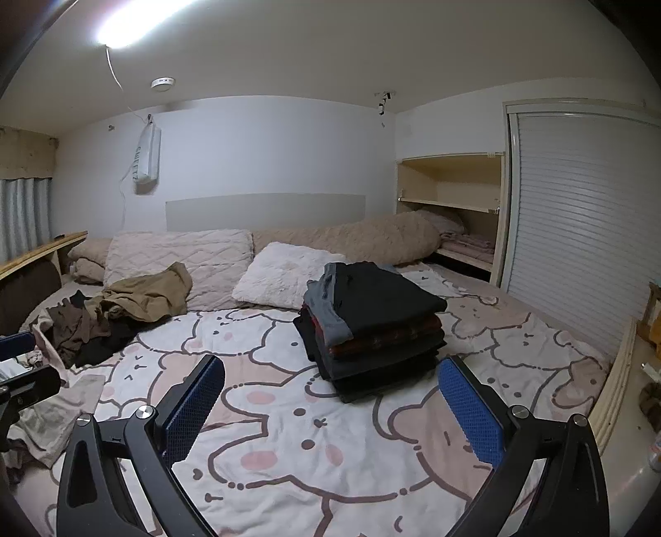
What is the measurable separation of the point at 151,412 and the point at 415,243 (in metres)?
1.365

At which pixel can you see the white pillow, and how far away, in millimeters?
(281,277), 867 millimeters

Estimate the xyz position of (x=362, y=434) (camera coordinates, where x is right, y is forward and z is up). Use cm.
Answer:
(5.8, 39.9, -27.5)

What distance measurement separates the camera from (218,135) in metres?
1.071

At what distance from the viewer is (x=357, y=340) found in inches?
18.09

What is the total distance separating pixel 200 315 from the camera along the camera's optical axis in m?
0.822

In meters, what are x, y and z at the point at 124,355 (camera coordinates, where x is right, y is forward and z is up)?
(-0.609, 0.542, -0.215)

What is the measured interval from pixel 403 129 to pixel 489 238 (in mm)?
853

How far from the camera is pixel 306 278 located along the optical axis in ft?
2.832

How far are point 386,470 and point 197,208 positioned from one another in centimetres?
133.0

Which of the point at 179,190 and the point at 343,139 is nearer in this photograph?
the point at 179,190

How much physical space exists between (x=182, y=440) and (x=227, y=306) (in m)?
0.877

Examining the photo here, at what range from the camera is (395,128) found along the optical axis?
4.667ft

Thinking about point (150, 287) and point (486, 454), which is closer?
point (486, 454)

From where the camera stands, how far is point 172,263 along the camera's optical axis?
86.7 cm

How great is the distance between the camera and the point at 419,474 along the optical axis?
0.303 meters

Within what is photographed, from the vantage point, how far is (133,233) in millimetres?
866

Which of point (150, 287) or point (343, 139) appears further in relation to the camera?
point (343, 139)
